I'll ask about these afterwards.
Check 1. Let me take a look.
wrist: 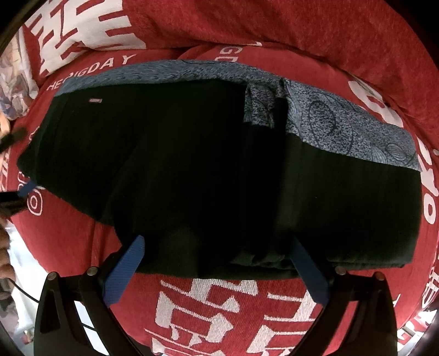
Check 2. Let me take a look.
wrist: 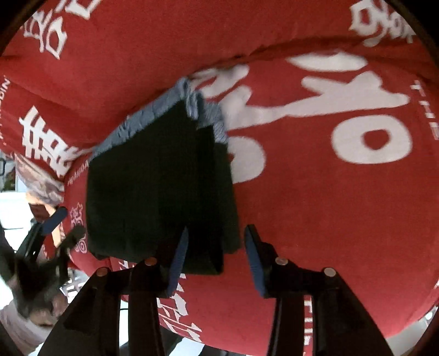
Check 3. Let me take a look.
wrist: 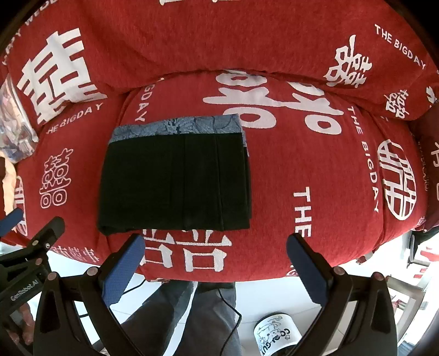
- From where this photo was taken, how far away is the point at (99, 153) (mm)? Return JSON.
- {"answer_mm": 376}
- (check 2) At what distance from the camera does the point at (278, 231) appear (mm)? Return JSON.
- {"answer_mm": 172}
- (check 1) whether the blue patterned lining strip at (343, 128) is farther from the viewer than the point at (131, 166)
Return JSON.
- {"answer": false}
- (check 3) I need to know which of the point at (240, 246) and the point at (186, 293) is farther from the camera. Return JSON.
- {"answer": "point at (186, 293)"}
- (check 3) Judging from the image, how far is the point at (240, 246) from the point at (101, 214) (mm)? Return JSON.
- {"answer_mm": 285}
